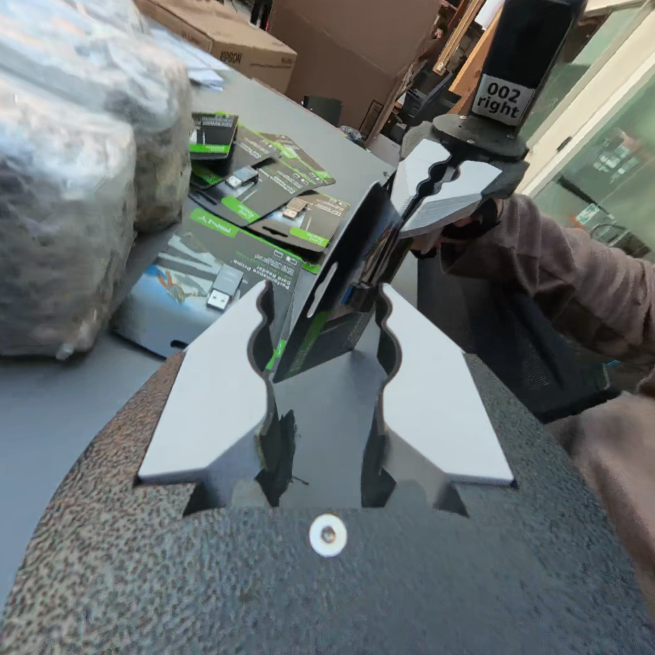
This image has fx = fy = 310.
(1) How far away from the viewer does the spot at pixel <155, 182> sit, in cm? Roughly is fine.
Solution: 20 centimetres
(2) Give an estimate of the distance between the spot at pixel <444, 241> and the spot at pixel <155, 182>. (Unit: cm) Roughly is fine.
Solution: 25 centimetres
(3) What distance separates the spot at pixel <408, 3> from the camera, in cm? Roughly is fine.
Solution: 104 centimetres
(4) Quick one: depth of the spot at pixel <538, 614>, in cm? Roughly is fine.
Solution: 4 centimetres
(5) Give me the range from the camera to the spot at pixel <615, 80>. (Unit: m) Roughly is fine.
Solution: 3.14 metres
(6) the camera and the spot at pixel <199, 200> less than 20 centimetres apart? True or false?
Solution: false
